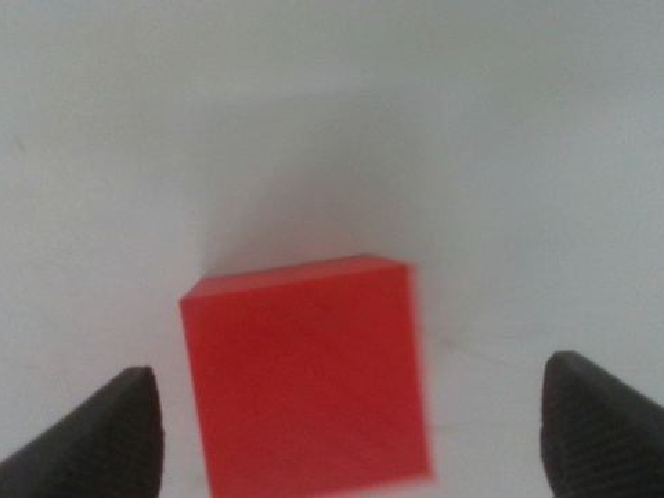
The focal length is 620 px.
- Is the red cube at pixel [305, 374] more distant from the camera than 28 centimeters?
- no
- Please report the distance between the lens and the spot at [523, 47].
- It's roughly 18.0 centimeters from the lens.
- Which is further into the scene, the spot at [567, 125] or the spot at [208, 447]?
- The spot at [567, 125].
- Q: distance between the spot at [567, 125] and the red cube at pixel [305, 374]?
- Estimated: 10.6 centimeters.
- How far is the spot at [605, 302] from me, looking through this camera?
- That's 18.7 centimeters.
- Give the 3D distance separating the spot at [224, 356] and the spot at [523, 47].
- My estimate is 12.0 centimeters.
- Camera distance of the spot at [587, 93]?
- I'd say 18.2 centimeters.
